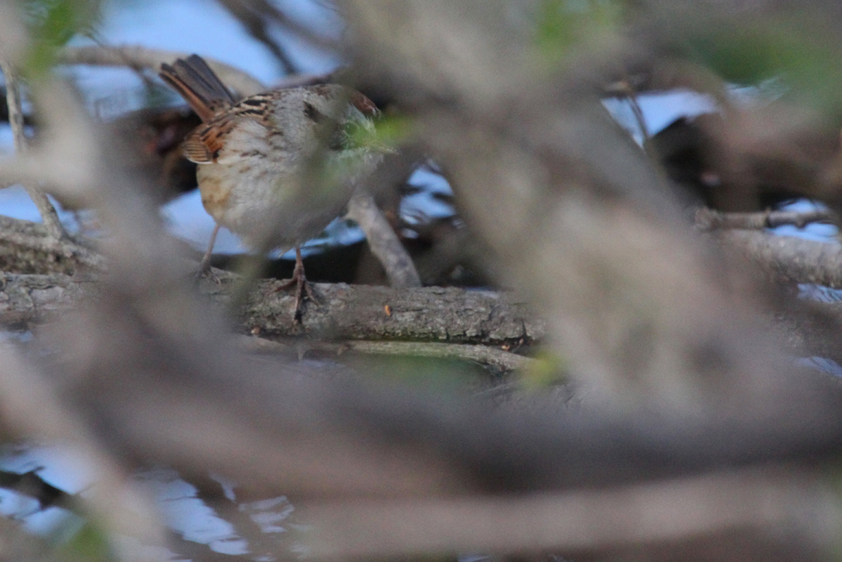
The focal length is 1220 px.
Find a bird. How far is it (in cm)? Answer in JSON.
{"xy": [275, 159], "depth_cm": 64.3}
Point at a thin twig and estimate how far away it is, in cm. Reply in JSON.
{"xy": [405, 351], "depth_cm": 55.5}
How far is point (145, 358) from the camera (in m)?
0.272
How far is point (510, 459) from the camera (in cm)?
27.6
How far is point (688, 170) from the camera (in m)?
0.501
